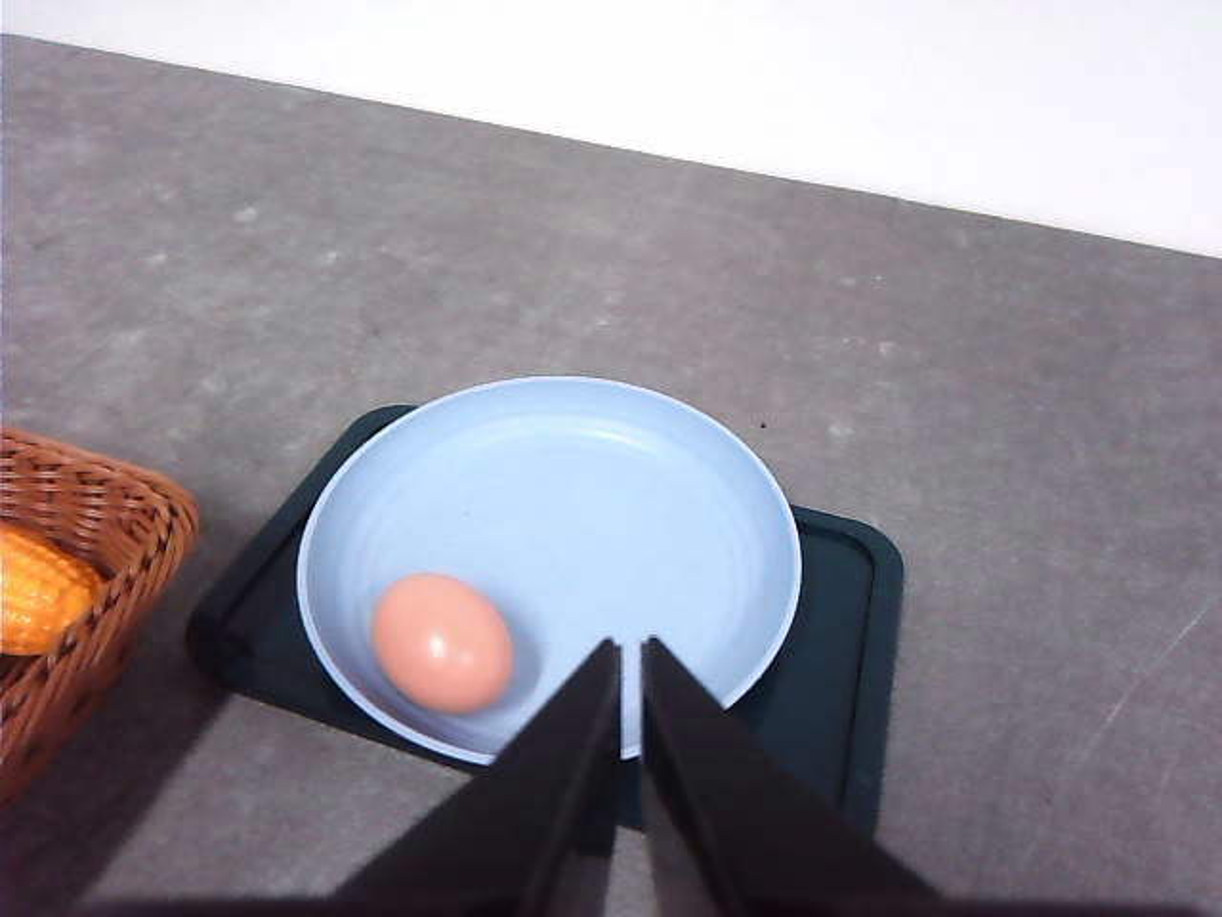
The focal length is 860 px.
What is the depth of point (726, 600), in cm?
35.7
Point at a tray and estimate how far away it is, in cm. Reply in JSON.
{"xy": [816, 707], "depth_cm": 33.2}
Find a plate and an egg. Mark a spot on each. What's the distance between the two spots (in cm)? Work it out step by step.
Plate: pixel (596, 505), depth ~ 39.0 cm
Egg: pixel (443, 648), depth ~ 29.8 cm
Gap in the image plane ~ 6.6 cm
Depth gap = 39.0 - 29.8 = 9.2 cm
Distance = sqrt(gap in the image plane**2 + depth gap**2) = sqrt(6.6**2 + 9.2**2) = 11.3 cm
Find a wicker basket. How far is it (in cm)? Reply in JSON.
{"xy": [107, 511], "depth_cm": 32.3}
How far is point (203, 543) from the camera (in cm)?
37.8
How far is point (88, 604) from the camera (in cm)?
27.7
